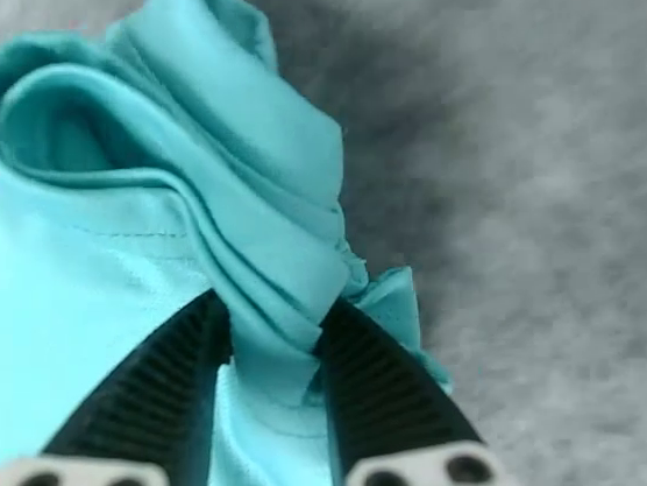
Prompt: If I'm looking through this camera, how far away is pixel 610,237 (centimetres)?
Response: It's roughly 13.6 centimetres from the lens.

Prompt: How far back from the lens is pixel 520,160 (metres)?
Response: That's 0.132 metres.

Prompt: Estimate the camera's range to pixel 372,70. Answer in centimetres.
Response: The camera is 13.2 centimetres from pixel 372,70.

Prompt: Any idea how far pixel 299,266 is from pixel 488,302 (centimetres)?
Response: I'd say 6.0 centimetres.

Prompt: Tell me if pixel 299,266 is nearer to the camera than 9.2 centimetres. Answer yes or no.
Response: no

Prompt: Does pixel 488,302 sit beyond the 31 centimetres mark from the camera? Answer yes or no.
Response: no

